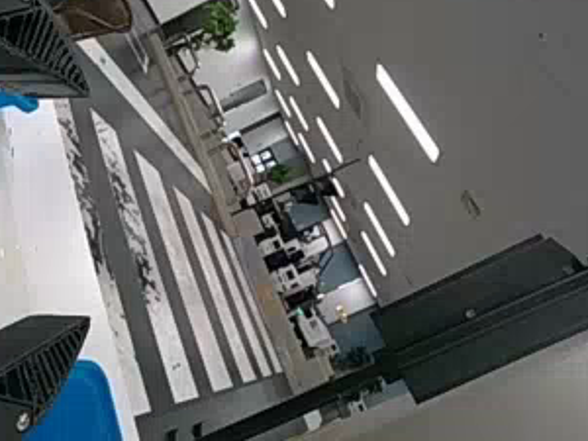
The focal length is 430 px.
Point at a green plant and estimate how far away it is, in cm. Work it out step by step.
Position in the image: (220, 24)
Opposite edges: (214, 47), (222, 3)
Apparent span = √((222 - 214)² + (47 - 3)²) = 45 px
Physical span ≈ 65.1 cm
Distance from the camera = focal length × physical span / apparent span = 430 × 65.1 / 45 = 622.1 cm
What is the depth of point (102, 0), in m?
2.222
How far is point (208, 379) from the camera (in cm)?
317.5
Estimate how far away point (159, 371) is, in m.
2.454
